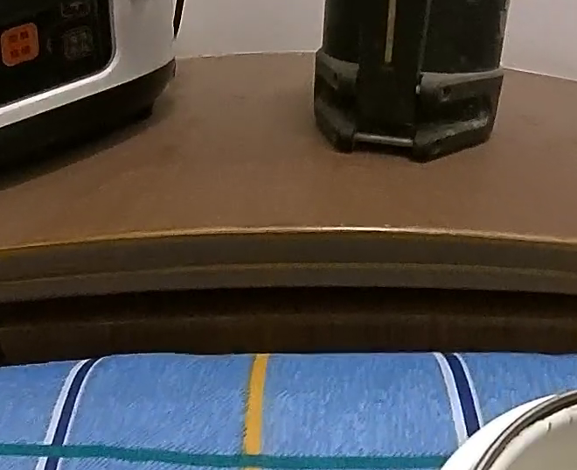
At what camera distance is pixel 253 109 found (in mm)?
376

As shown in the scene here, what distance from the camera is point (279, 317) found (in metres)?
0.242

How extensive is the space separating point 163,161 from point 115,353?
108mm

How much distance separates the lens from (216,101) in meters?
0.400

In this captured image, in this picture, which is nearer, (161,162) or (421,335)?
(421,335)

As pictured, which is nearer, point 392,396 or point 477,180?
point 392,396

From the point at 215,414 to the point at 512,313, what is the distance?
0.472ft

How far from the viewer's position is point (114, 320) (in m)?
0.248

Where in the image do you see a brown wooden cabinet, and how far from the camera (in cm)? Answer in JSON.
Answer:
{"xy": [369, 211], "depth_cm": 23.3}

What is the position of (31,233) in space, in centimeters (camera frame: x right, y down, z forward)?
(-12.5, -0.9, 24.1)

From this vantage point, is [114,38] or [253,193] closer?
[253,193]

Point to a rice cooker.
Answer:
[19,10]

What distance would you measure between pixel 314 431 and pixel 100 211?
14.8 centimetres

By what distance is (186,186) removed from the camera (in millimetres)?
265

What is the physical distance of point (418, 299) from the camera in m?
0.238

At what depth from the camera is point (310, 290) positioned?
23.9 centimetres

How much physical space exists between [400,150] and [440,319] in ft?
0.329

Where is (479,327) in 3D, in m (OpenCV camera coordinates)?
(0.089, 0.042, 0.238)

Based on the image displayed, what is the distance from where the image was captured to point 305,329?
0.797 feet
